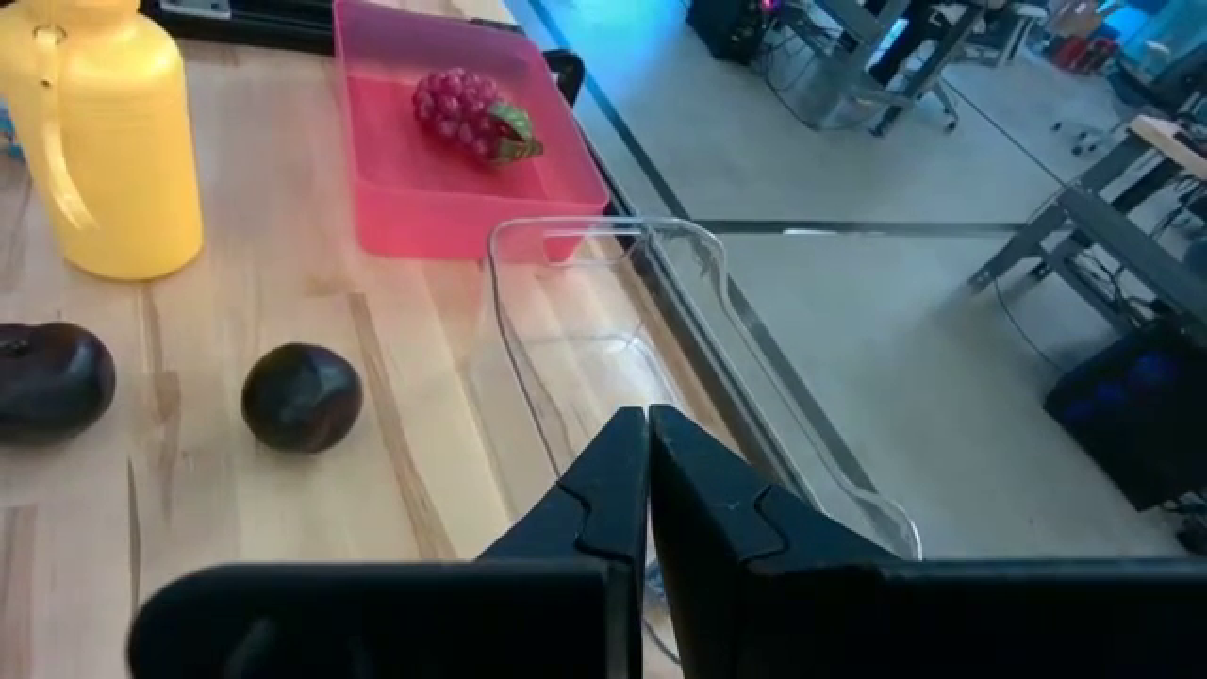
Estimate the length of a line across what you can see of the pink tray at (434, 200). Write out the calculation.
Real size ≈ 19.2 cm
Edge pixels: (345, 135), (570, 113)
Size in pixels = sqrt((570 - 345)^2 + (135 - 113)^2) = 226 px
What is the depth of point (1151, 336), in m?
1.980
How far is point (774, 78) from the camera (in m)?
3.416
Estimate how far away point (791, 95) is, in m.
3.350
